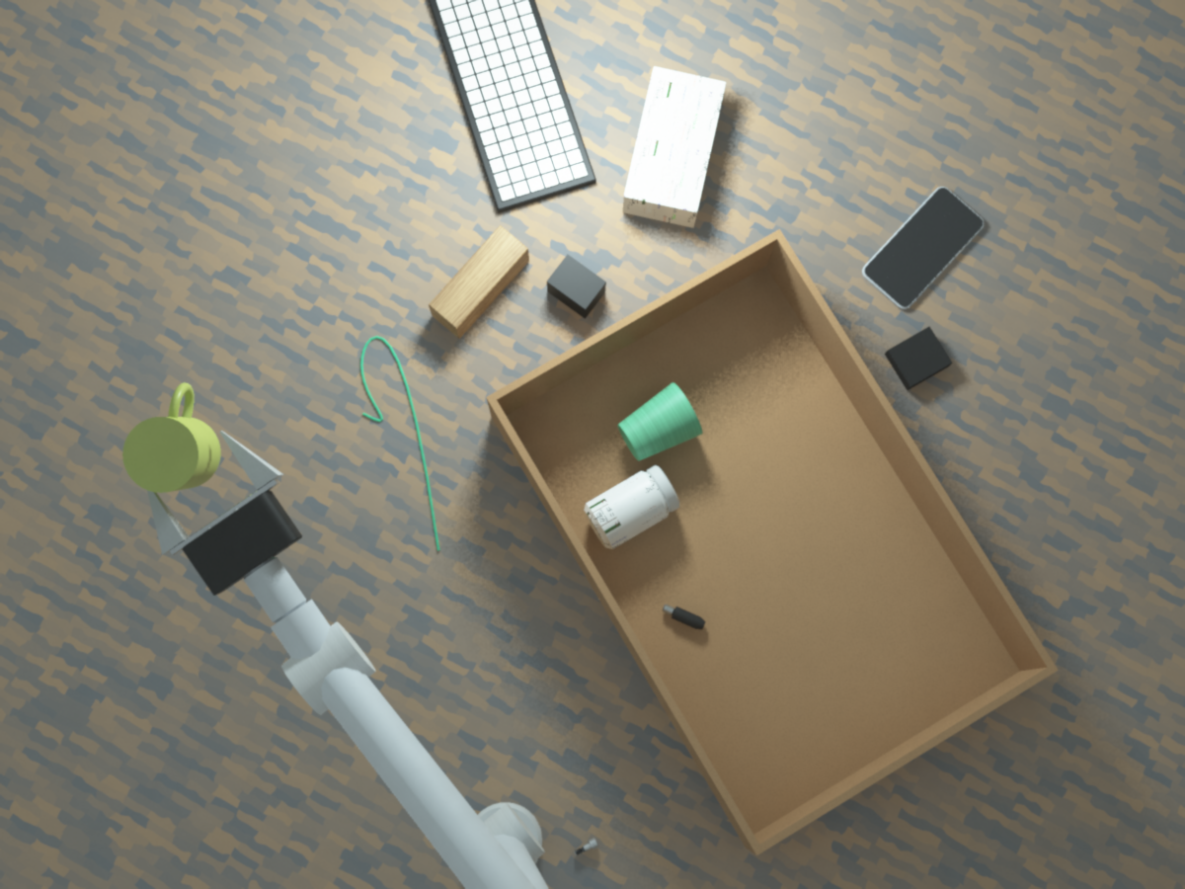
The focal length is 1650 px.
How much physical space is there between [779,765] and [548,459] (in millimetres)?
459

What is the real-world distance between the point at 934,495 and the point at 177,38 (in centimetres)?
111.0

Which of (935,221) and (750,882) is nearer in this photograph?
(750,882)

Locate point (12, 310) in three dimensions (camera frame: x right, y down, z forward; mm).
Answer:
(-719, -166, 2045)

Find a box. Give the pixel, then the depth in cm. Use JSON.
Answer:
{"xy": [917, 358], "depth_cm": 202.4}

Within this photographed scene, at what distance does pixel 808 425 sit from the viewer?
2028mm

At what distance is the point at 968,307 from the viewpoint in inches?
81.08

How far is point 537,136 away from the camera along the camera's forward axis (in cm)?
207.3

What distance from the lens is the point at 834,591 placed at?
6.540 ft

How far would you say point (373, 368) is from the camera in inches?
80.20

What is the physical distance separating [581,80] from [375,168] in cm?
28.5

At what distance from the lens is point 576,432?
202.3 centimetres

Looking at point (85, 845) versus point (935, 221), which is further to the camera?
point (935, 221)

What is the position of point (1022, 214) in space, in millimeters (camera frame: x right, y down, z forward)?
(543, -290, 2081)

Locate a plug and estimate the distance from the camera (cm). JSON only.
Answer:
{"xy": [684, 616], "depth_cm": 197.0}

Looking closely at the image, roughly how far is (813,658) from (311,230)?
2.672 feet

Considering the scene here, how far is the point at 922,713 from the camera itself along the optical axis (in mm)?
1970

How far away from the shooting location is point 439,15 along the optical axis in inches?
82.79
